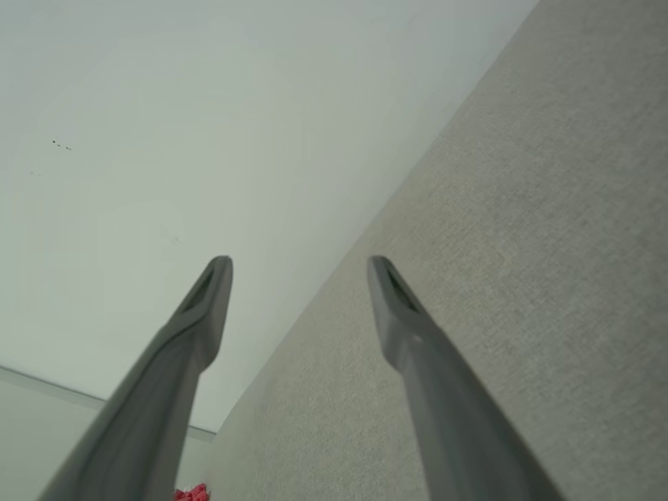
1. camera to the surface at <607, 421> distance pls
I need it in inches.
Roughly 6.2 inches from the viewpoint.
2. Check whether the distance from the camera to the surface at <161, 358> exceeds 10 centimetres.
No
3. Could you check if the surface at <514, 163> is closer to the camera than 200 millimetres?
No
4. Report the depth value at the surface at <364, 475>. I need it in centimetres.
It's 26.0 centimetres away.
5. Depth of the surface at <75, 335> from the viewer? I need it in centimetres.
The depth is 82.9 centimetres.
